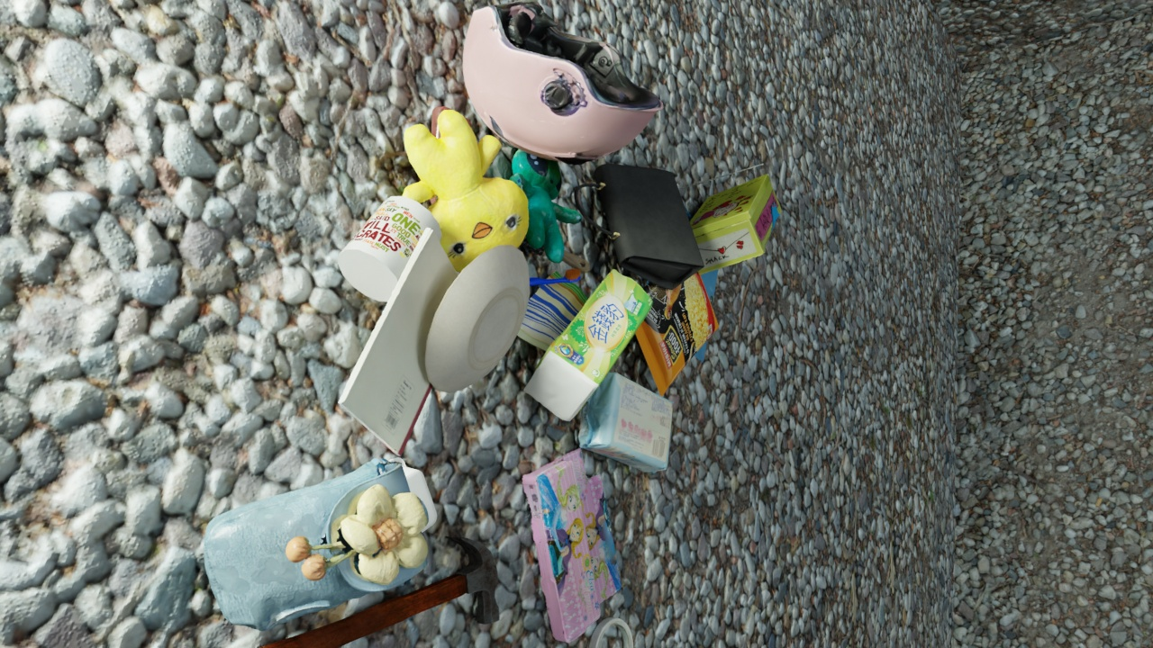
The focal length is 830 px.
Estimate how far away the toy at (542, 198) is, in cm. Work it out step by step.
Opposite edges: (527, 153), (556, 263)
True size ~ 14.8 cm
Size in pixels = sqrt((556 - 527)**2 + (263 - 153)**2) = 114 px
Distance from the camera = focal length * true size / size in pixels = 830 * 14.8 / 114 = 107.8 cm
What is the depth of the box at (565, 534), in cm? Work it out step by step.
Opposite edges: (554, 460), (585, 631)
True size ~ 23.7 cm
Size in pixels = sqrt((585 - 554)**2 + (631 - 460)**2) = 174 px
Distance from the camera = focal length * true size / size in pixels = 830 * 23.7 / 174 = 113.1 cm
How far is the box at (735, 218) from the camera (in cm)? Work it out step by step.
Opposite edges: (693, 234), (779, 205)
True size ~ 15.2 cm
Size in pixels = sqrt((779 - 693)**2 + (234 - 205)**2) = 91 px
Distance from the camera = focal length * true size / size in pixels = 830 * 15.2 / 91 = 138.6 cm
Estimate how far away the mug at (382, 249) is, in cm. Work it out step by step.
Opposite edges: (419, 203), (355, 288)
True size ~ 11.7 cm
Size in pixels = sqrt((419 - 355)**2 + (288 - 203)**2) = 106 px
Distance from the camera = focal length * true size / size in pixels = 830 * 11.7 / 106 = 91.6 cm
